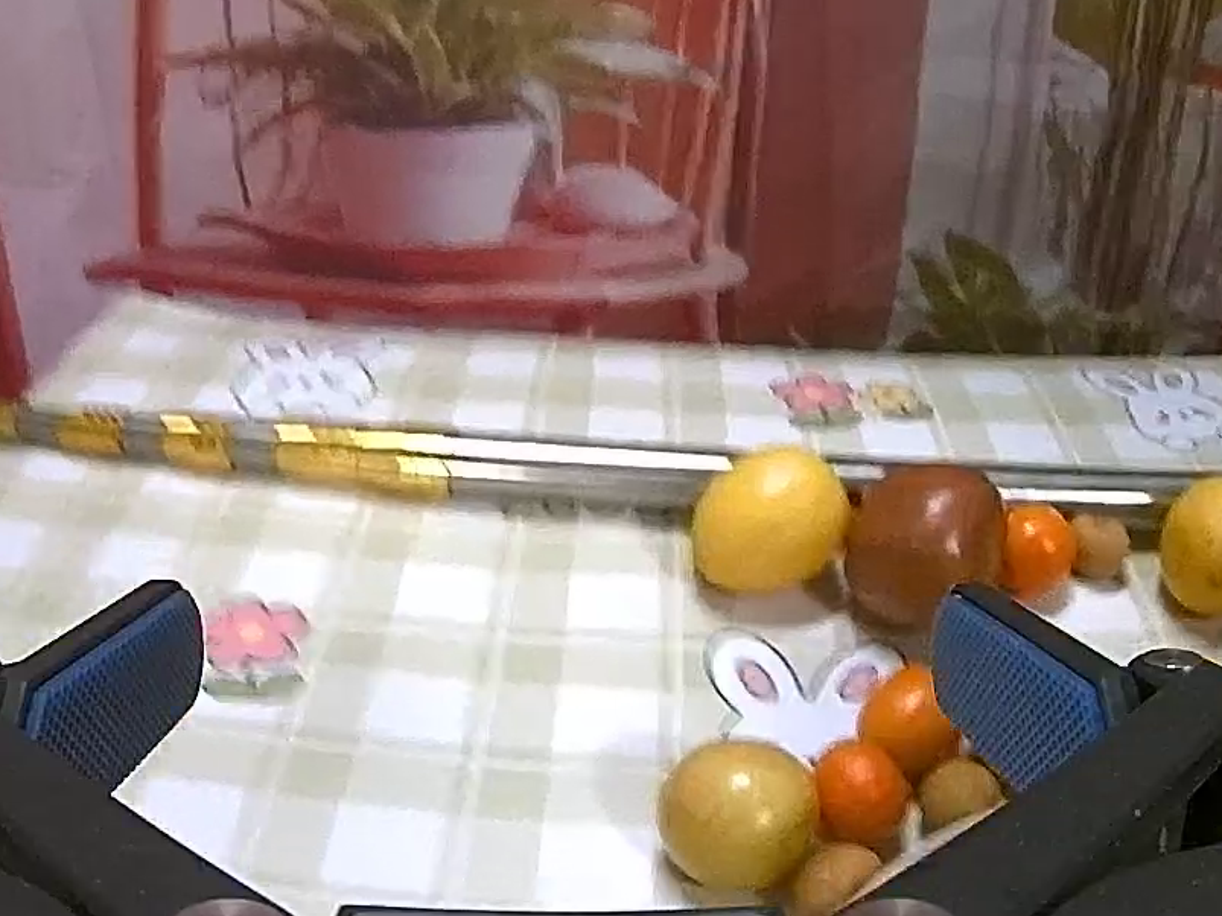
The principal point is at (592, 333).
Input: quick one: x, y, z of the lemon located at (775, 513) from the camera in centimetres? axes x forward, y right, z up.
Output: 40.2, 7.9, -7.0
